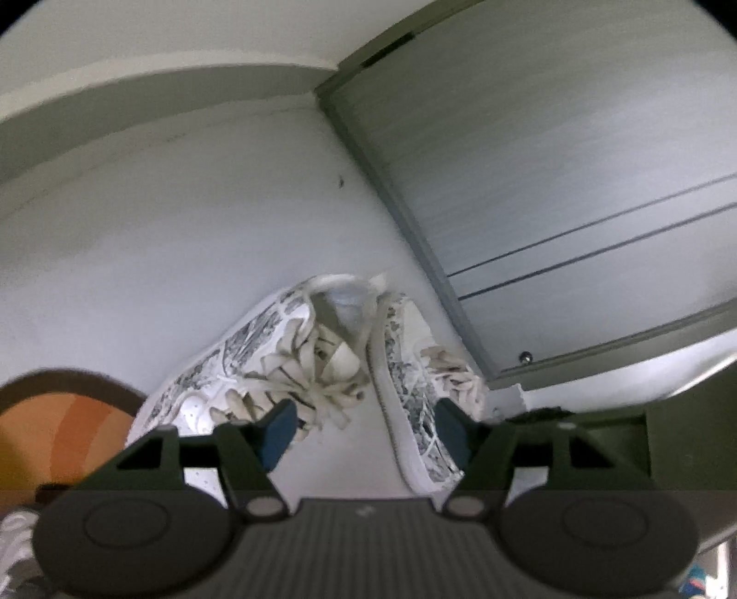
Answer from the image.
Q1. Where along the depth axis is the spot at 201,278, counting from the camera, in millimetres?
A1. Depth: 305 mm.

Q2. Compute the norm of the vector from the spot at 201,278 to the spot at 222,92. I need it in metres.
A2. It's about 0.234 m.

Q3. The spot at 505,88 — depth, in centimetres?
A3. Maybe 41.8 cm.

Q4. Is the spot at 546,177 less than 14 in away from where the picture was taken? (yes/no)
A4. no

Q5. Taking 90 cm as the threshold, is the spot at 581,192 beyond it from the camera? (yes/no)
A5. no

